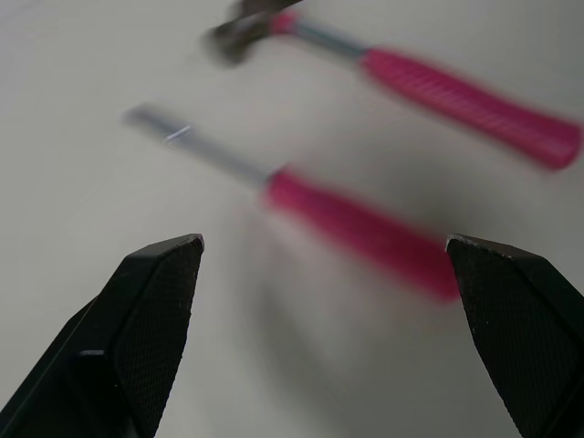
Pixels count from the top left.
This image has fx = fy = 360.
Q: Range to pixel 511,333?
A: Around 0.071 m
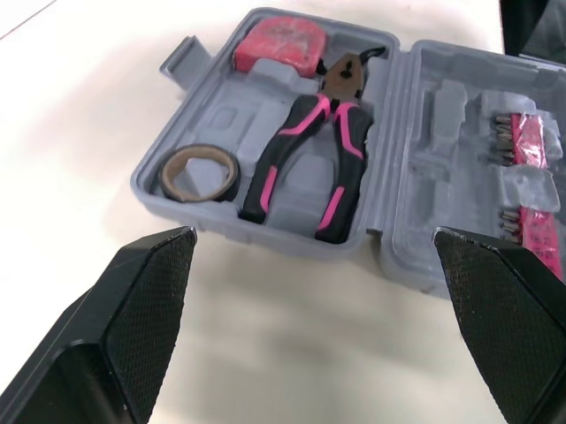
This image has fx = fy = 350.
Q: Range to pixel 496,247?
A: Around 0.078 m
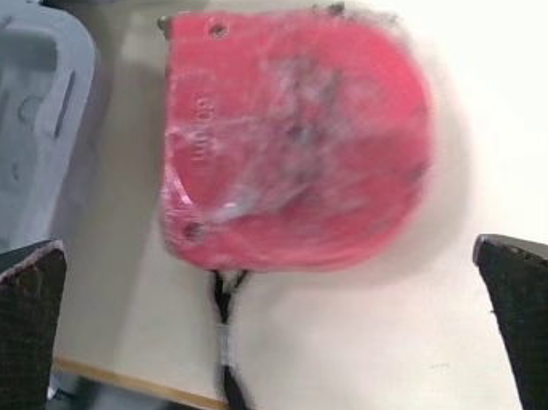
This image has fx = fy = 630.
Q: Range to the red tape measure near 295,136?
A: Around 0.147 m
